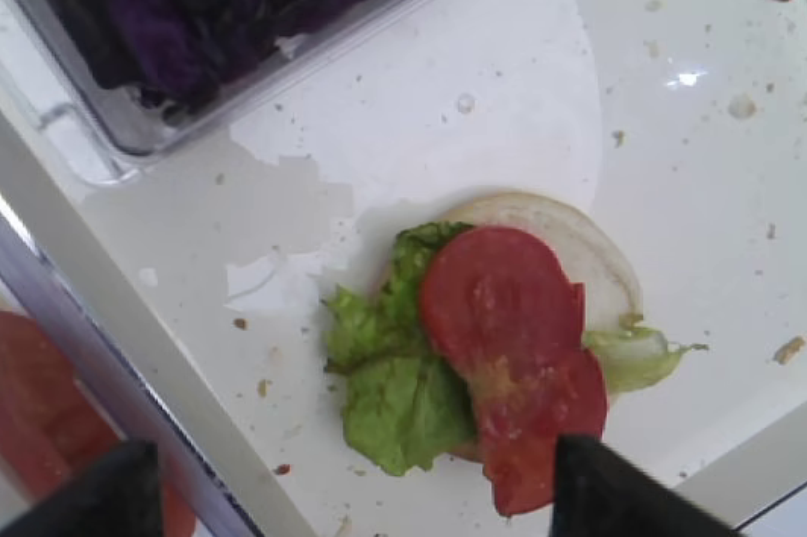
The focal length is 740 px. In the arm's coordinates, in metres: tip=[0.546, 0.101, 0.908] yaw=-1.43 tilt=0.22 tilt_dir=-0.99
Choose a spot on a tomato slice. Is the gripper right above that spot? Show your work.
Tomato slice: pixel (43, 427)
Going straight down, the gripper lands at: (276, 303)
Offset right in the image ~ -0.063 m
Offset up in the image ~ -0.015 m
Image right, in the arm's axes = (cos(yaw), sin(yaw)) = (cos(-1.43), sin(-1.43)) = (0.140, -0.990)
Image up, in the arm's axes = (-sin(yaw), cos(yaw)) = (0.990, 0.140)
Move = offset right * image right + offset up * image up = -0.063 * (0.140, -0.990) + (-0.015) * (0.990, 0.140) = (-0.024, 0.060) m
Goal = tip + move = (0.546, 0.101) + (-0.024, 0.060) = (0.522, 0.161) m
Distance to move = sqrt((-0.024)**2 + 0.060**2) = 0.065 m
Lined up (within 0.02 m)? 0.065 >= 0.02, so no
